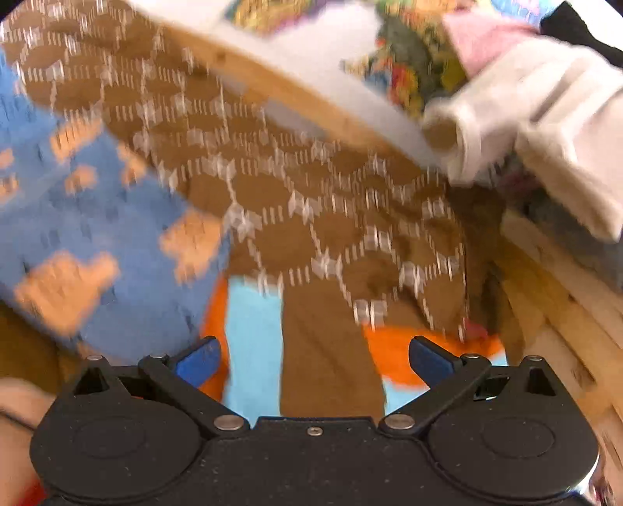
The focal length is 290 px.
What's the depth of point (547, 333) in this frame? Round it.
13 inches from the camera.

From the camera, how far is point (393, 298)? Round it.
About 11 inches.

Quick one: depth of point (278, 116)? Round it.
About 20 inches.

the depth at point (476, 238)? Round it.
The camera is 16 inches from point (476, 238).

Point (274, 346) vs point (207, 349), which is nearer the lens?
point (207, 349)

